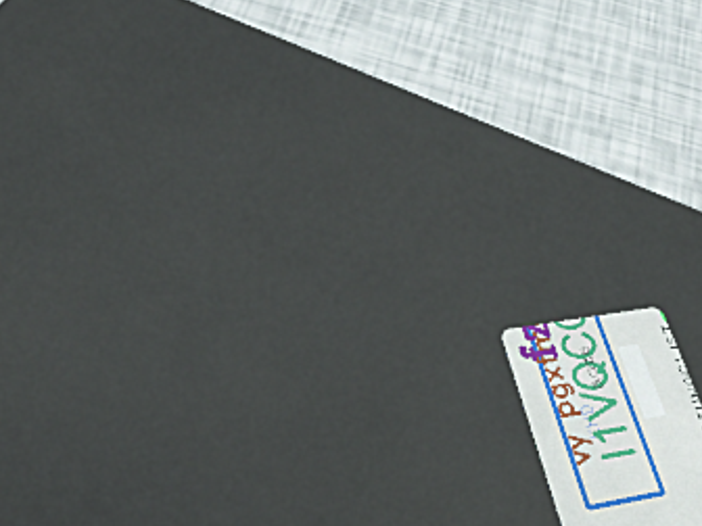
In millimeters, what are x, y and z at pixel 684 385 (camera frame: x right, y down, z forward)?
(100, 37, 240)

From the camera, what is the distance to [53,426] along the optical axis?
0.21m

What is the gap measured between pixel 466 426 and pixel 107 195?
0.426 feet

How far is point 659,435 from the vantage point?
0.23 meters

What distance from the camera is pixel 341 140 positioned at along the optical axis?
26.9 centimetres

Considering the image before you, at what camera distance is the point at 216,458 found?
21.1 centimetres

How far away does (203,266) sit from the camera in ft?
0.78

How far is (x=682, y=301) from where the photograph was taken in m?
0.26

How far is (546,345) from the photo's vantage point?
240mm

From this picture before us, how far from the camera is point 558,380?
23.5cm

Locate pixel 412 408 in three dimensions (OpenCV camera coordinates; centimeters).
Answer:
(1.8, 4.1, 22.5)
